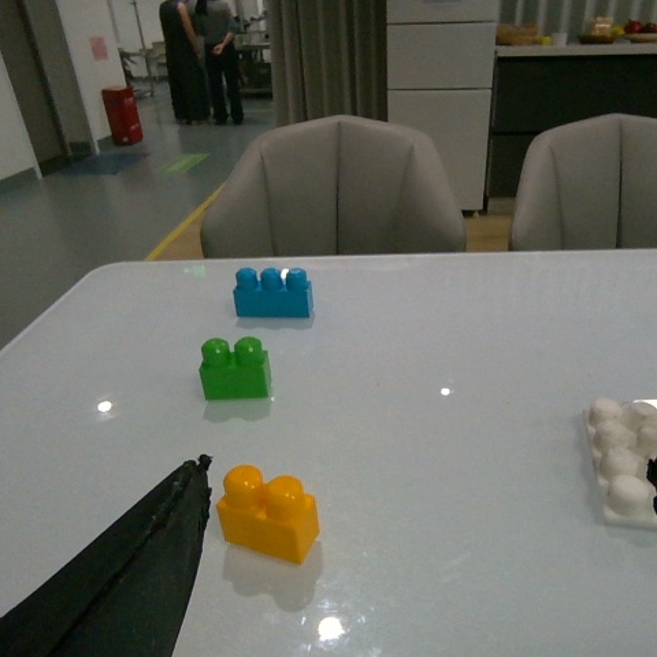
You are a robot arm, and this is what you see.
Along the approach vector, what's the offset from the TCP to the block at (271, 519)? 181 mm.
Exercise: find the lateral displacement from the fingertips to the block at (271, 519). Left: 73 mm.
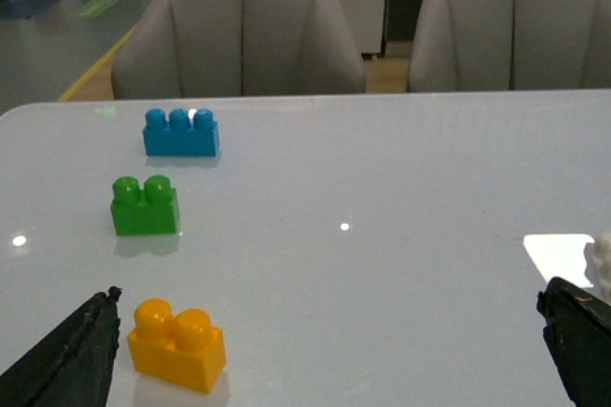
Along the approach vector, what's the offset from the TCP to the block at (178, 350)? 179 mm.
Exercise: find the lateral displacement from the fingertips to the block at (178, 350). Left: 73 mm.
